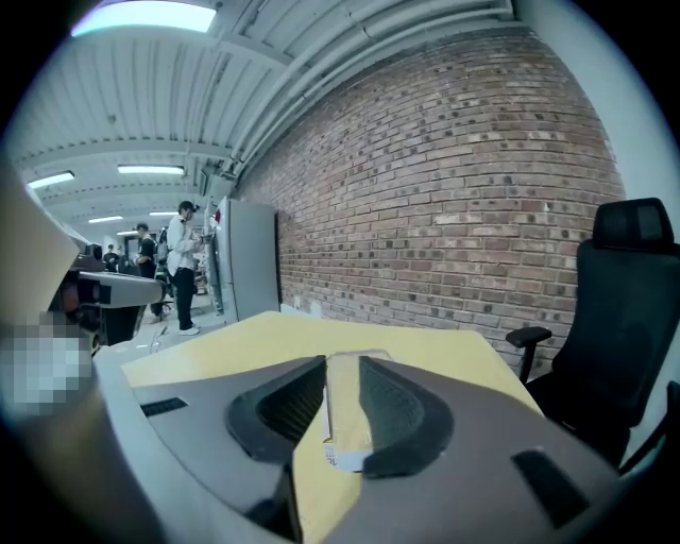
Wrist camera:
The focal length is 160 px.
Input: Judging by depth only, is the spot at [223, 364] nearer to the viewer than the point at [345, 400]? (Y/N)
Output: N.
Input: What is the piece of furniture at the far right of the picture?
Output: A black office chair
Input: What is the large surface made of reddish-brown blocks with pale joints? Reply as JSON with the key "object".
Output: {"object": "brick wall"}
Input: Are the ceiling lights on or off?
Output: They are on
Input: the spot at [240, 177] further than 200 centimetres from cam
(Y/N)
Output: Y.
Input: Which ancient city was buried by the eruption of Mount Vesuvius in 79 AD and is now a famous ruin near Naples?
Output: Pompeii
